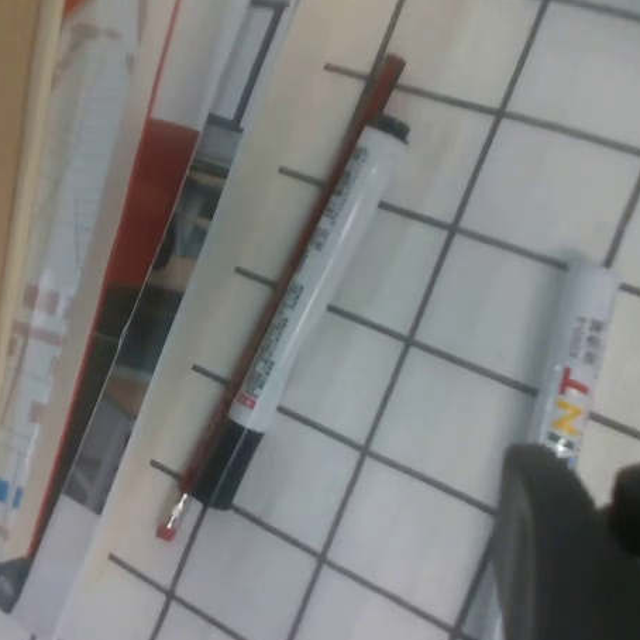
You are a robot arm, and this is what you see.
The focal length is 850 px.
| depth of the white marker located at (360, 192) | 28 cm. |
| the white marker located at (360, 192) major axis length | 14 cm. |
